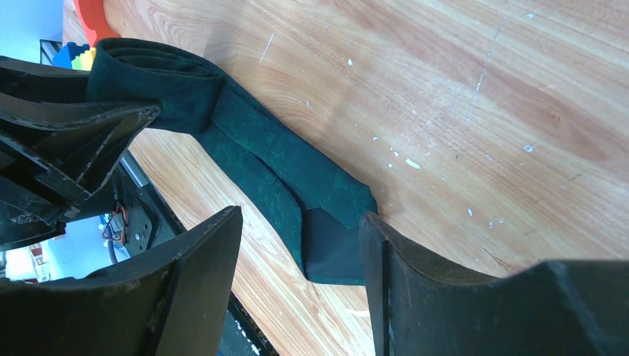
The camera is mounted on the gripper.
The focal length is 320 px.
depth from camera for the spot at pixel 240,25
23.9 centimetres
Which is the more distant of the spot at pixel 96,112 and the spot at pixel 232,222?
the spot at pixel 96,112
Which is further off, the spot at pixel 257,339 or the spot at pixel 27,69?
the spot at pixel 257,339
which one is more distant the spot at pixel 428,167 or the spot at pixel 153,172
the spot at pixel 153,172
